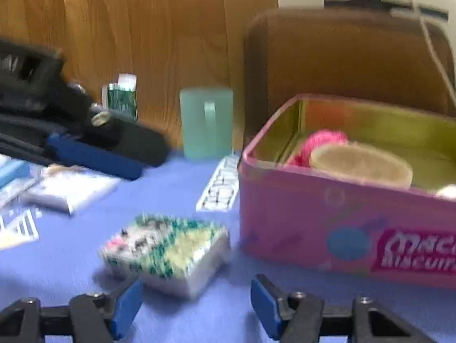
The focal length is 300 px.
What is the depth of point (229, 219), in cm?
25.0
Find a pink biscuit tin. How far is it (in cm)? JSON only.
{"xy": [380, 233], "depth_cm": 15.0}
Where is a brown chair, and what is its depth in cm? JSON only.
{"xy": [348, 60], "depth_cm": 35.8}
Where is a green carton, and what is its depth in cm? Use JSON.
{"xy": [122, 98], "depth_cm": 39.4}
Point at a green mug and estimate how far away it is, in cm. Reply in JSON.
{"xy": [207, 127], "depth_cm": 38.0}
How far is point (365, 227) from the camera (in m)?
0.153
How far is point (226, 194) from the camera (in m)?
0.295
